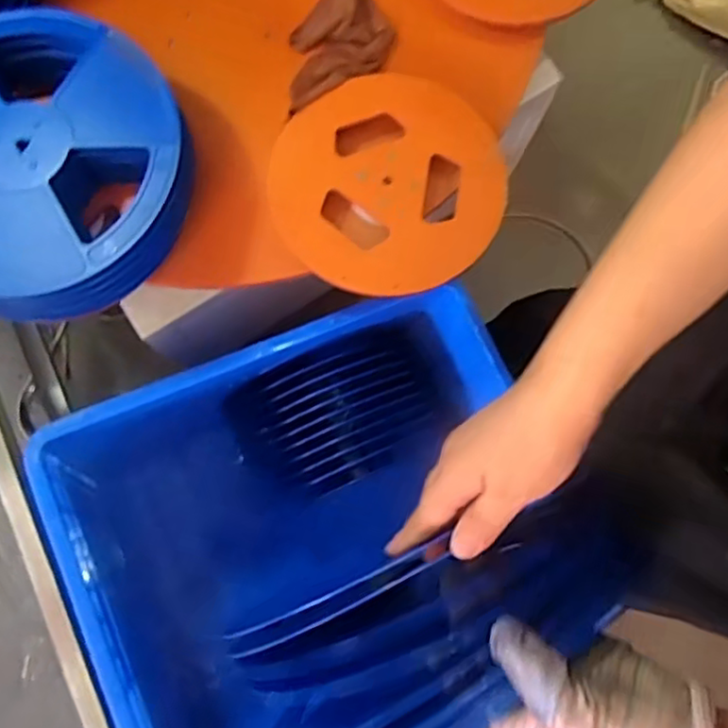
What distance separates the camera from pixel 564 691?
13.61 inches

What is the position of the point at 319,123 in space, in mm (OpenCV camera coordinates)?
(-54, -288, 764)

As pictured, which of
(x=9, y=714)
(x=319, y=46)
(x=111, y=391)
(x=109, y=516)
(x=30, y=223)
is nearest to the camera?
(x=30, y=223)

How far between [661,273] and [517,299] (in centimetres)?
82.5

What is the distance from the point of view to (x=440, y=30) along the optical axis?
0.817 m

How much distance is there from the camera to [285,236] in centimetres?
74.4

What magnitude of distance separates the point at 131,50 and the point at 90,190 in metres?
0.162

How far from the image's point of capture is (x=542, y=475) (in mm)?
344

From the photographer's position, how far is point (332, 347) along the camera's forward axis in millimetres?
942

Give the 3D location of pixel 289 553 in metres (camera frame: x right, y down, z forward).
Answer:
(-0.123, 0.310, 1.065)

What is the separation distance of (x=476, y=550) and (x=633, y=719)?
11.2 cm

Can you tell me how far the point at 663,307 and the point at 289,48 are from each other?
0.686 metres

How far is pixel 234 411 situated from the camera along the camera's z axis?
0.952 metres

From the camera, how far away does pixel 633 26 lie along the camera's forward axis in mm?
1424

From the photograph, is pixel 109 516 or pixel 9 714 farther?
pixel 109 516

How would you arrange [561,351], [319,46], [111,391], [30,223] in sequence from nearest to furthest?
[561,351]
[30,223]
[319,46]
[111,391]

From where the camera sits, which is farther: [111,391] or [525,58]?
[111,391]

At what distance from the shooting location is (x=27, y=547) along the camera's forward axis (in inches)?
29.30

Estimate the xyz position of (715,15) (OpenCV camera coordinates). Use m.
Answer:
(0.740, -0.737, 1.365)

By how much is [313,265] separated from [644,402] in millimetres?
415

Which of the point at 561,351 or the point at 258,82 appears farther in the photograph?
the point at 258,82

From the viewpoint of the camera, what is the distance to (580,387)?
0.330m

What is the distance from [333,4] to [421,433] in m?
0.586
